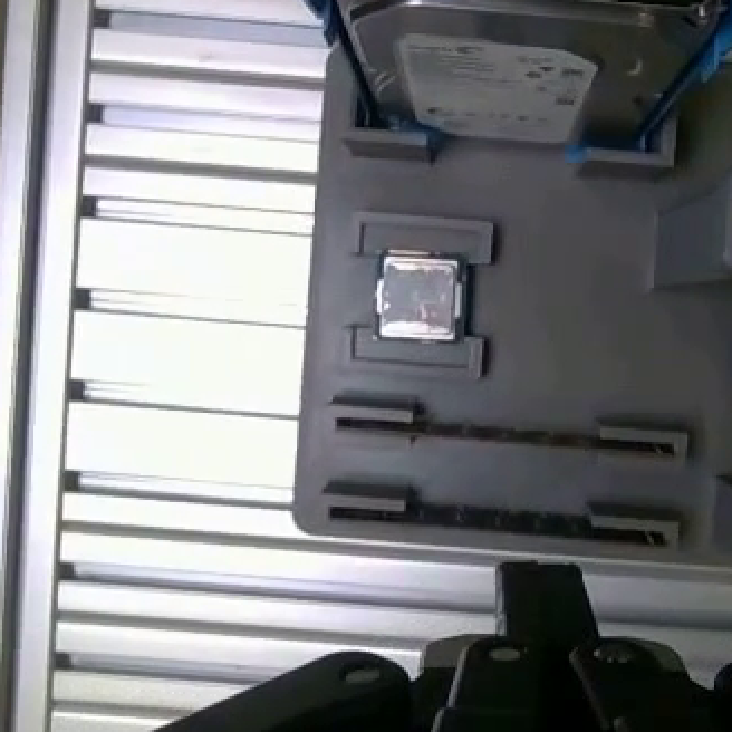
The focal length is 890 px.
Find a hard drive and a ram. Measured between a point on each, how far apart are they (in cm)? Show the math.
Hard drive: pixel (512, 61), depth ≈ 25.9 cm
Ram: pixel (516, 434), depth ≈ 36.6 cm
Difference across the image ≈ 12.0 cm
Depth difference = 36.6 - 25.9 = 10.7 cm
Distance = √(difference across the image² + depth difference²) = √(12.0² + 10.7²) = 16.1 cm
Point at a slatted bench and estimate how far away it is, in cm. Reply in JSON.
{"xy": [184, 320], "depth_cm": 37.4}
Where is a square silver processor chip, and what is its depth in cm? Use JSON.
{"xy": [420, 297], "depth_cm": 35.5}
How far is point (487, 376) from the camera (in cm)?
36.8
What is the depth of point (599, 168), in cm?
34.3
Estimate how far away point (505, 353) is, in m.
0.37
